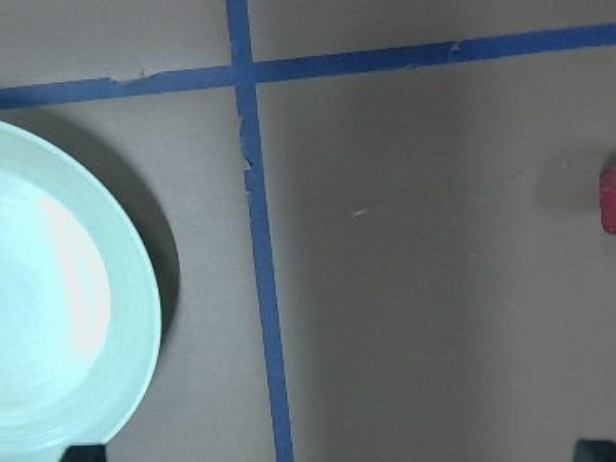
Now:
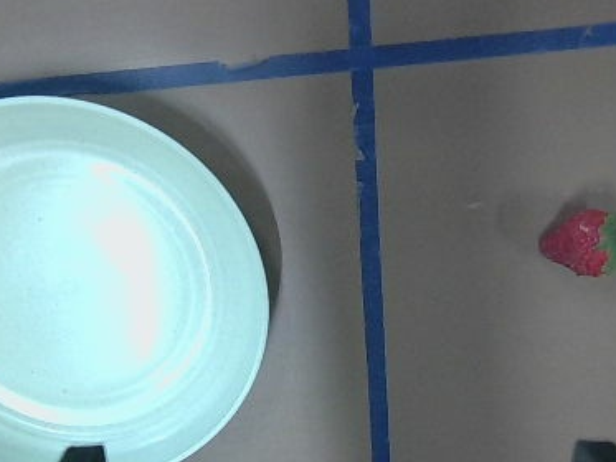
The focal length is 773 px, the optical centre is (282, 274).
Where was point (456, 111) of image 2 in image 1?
[336, 123]
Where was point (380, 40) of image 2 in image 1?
[260, 56]
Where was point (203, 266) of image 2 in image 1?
[103, 271]
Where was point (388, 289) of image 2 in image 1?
[282, 293]
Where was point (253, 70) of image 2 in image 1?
[142, 85]
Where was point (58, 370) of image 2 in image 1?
out of view
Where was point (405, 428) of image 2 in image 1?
[306, 428]
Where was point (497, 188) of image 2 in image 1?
[380, 196]
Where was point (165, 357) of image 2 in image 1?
[71, 359]
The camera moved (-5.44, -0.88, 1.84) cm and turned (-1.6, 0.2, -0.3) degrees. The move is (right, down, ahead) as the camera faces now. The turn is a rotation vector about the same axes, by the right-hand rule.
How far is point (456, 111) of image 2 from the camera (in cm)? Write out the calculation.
Match in image 1: (336, 123)
Lens distortion: small
Without the rotation = (336, 123) rotated by (1.6, -0.2, 0.3) degrees = (334, 101)
Parallax in x = 334 - 456 = -122 px
Pixels from centre = 334 - 282 = 52 px
Depth = (focal length × move right - pixels from centre × move ahead) / parallax = (773 × (-5.44) - 52 × 1.84) / (-122) = (-4205.12 - 95.68) / (-122) = -4300.8 / (-122) = 35.3 cm
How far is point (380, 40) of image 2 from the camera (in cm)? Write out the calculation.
Match in image 1: (260, 56)
Lens distortion: small
Without the rotation = (260, 56) rotated by (1.6, -0.2, 0.3) degrees = (258, 32)
Parallax in x = 258 - 380 = -122 px
Pixels from centre = 258 - 282 = -24 px
Depth = (focal length × move right - pixels from centre × move ahead) / parallax = (773 × (-5.44) - (-24) × 1.84) / (-122) = (-4205.12 - (-44.16)) / (-122) = -4160.96 / (-122) = 34.1 cm
